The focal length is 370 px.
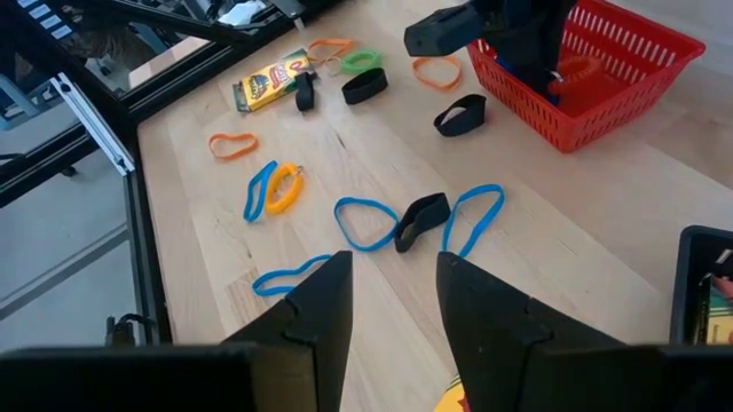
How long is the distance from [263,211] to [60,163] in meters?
0.399

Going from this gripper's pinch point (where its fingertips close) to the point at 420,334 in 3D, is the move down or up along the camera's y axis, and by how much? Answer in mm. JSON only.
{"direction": "down", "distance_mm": 76}

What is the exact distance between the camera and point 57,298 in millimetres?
1638

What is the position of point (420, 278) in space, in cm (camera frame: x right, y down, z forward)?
(4.4, 5.8, 29.1)

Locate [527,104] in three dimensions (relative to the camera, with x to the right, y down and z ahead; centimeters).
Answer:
(14.0, -8.6, 31.9)

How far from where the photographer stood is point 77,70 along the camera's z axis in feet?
1.623

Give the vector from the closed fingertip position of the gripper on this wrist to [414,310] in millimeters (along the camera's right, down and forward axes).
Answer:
(26, 61, 169)

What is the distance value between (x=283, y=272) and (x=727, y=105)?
1.271 ft

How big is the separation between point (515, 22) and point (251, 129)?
1.070ft

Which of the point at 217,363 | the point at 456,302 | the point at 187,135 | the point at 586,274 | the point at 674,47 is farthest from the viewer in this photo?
the point at 187,135

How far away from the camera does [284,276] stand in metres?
0.330

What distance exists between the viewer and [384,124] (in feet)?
1.315

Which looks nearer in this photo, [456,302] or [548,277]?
[456,302]

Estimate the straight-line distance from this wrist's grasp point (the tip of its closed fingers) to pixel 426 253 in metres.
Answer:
0.197

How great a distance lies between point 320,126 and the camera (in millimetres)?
431

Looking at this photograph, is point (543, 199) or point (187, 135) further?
point (187, 135)

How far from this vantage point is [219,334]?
0.319m

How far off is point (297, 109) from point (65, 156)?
14.87 inches

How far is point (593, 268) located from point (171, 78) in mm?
621

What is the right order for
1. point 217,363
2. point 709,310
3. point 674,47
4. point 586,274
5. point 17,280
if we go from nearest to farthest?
1. point 217,363
2. point 709,310
3. point 586,274
4. point 674,47
5. point 17,280

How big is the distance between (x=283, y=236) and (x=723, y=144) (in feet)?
1.194

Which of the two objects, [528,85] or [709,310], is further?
[528,85]

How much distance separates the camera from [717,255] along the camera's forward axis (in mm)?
202

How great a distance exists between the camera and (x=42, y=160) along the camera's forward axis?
0.564 metres

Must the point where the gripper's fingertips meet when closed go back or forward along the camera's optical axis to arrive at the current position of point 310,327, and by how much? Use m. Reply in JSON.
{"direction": "back", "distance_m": 0.047}

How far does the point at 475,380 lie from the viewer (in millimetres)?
80

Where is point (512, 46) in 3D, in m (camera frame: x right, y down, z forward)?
(0.113, -0.121, 0.282)
